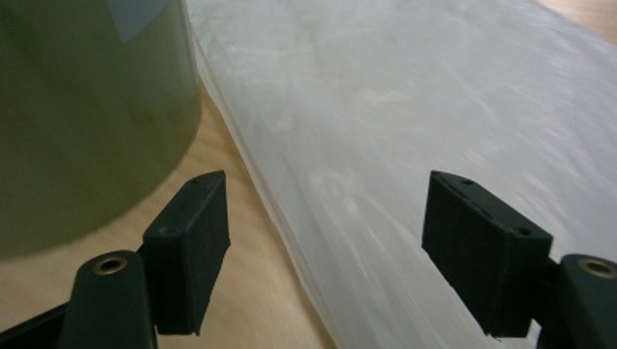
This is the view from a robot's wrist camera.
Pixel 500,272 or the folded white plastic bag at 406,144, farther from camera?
the folded white plastic bag at 406,144
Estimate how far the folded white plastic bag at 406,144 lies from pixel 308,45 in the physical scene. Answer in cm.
about 10.0 centimeters
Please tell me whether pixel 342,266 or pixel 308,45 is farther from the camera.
pixel 308,45
